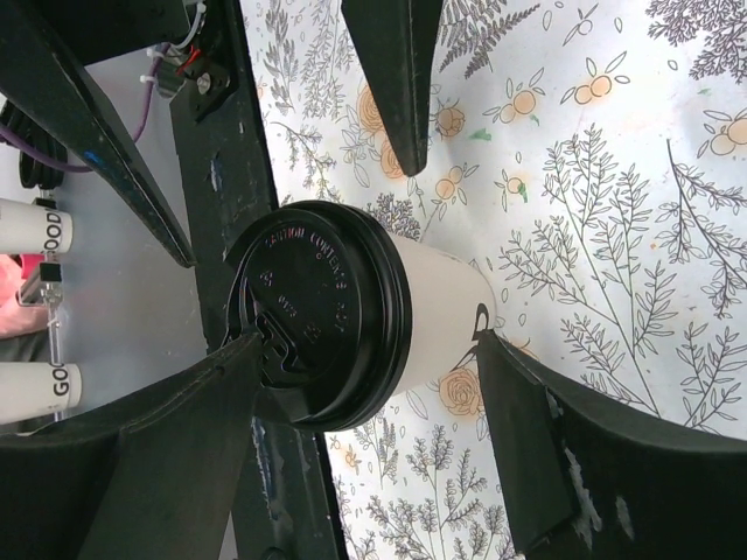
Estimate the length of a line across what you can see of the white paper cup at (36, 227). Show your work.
Real size ≈ 6.7 cm
Edge pixels: (36, 205), (36, 252)
Apparent size = 252 − 205 = 47 px
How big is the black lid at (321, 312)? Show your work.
Real size ≈ 7.9 cm
Edge pixels: (302, 428), (339, 204)
Apparent size = √((339 − 302)² + (428 − 204)²) = 227 px
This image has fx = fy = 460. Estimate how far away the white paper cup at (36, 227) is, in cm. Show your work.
Depth = focal length × real size ÷ apparent size = 460 × 6.7 ÷ 47 = 65.6 cm
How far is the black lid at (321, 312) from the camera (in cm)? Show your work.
Depth = focal length × real size ÷ apparent size = 460 × 7.9 ÷ 227 = 16.0 cm
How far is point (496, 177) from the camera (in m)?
0.245
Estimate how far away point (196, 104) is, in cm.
44.0
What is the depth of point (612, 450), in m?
0.066
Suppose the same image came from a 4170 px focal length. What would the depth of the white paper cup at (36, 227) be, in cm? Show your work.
Depth = focal length × real size ÷ apparent size = 4170 × 6.7 ÷ 47 = 594.4 cm
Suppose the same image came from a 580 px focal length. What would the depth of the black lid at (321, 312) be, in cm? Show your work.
Depth = focal length × real size ÷ apparent size = 580 × 7.9 ÷ 227 = 20.2 cm
